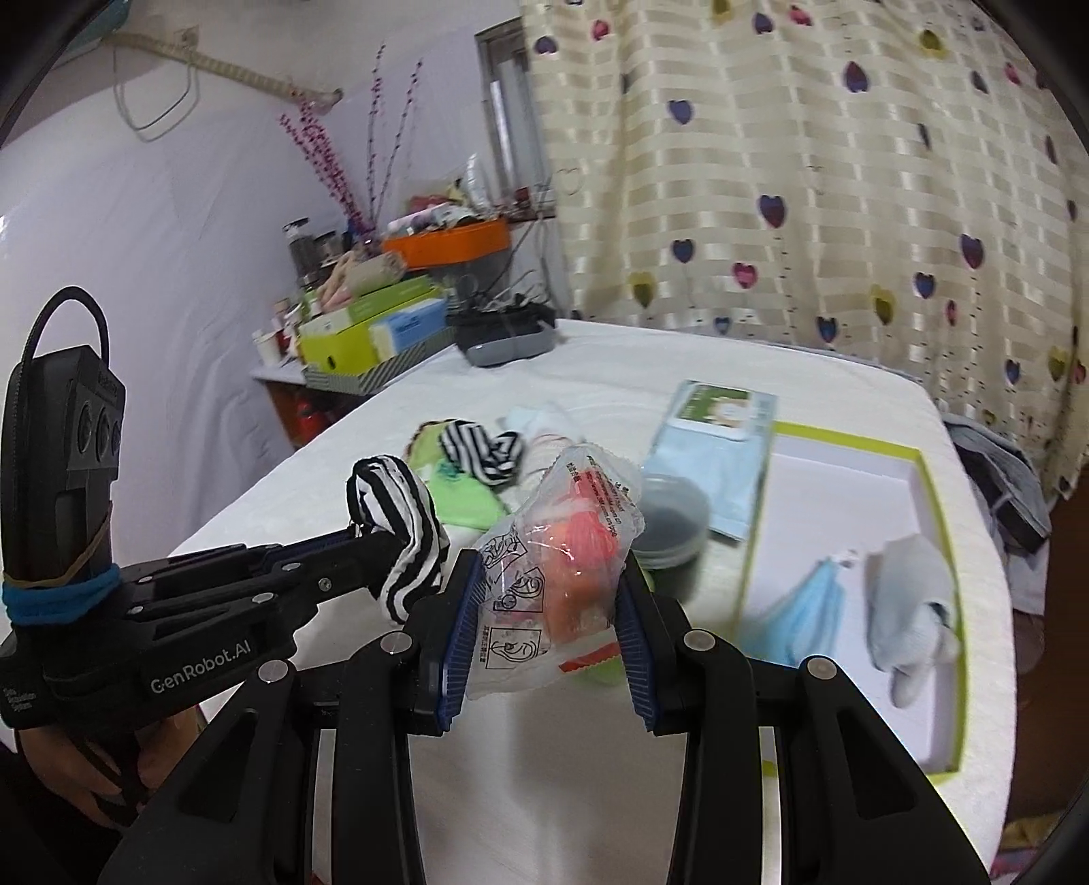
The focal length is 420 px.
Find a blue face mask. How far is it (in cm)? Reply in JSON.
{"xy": [800, 628], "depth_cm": 17.7}
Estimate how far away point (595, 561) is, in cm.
10.7
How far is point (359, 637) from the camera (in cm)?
25.1
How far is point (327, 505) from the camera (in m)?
0.383
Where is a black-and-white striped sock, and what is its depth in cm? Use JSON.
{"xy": [489, 459], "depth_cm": 33.9}
